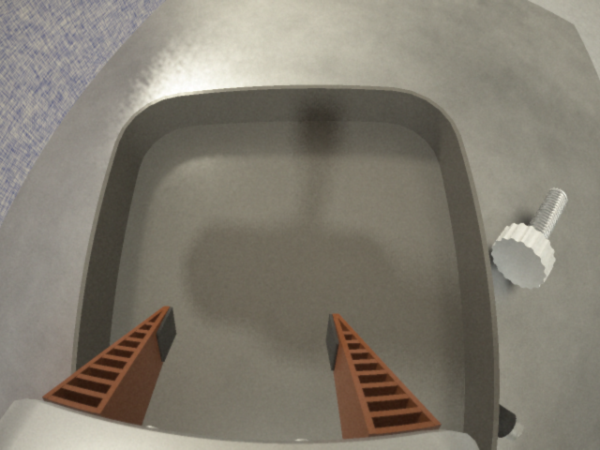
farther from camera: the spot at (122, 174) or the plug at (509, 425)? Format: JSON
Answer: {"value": "spot at (122, 174)"}
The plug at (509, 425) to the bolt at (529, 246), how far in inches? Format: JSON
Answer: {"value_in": 4.7}
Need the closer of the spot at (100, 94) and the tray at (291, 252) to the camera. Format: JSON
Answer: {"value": "tray at (291, 252)"}
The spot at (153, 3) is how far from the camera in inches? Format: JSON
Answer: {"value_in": 22.9}
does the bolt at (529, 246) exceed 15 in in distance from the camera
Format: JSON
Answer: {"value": false}
